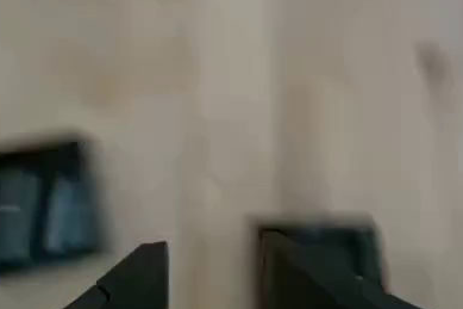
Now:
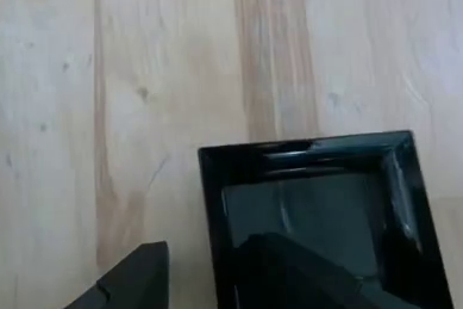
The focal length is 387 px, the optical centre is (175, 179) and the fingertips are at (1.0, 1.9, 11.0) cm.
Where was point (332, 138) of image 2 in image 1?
[329, 222]
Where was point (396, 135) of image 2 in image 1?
[366, 223]
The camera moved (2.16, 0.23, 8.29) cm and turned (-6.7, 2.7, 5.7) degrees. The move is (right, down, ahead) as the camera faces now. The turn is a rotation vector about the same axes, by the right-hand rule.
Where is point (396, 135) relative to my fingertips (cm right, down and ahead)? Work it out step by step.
Same point in image 1: (366, 223)
Lens distortion: small
With the camera's turn undone = (366, 223) rotated by (6.7, -2.7, -5.7) degrees = (344, 159)
Disparity in x = 344 - 396 = -52 px
Pixels from centre = 344 - 175 = 169 px
Depth = (focal length · move right - pixels from centre · move ahead) / disparity = (387 · 2.16 - 169 · 8.29) / (-52) = (835.92 - 1401.01) / (-52) = -565.09 / (-52) = 10.9 cm
Right of the camera = (x - centre x) · depth / focal length = (396 - 175) · 10.9 / 387 = 6.2 cm
Down from the camera = (y - centre y) · depth / focal length = (135 - 179) · 10.9 / 387 = -1.2 cm
From the fingertips = (right, down, depth) - fingertips = (6.2, -1.2, 10.9) - (1.0, 1.9, 11.0) = (5.2, -3.1, -0.1) cm
Between the fingers? no
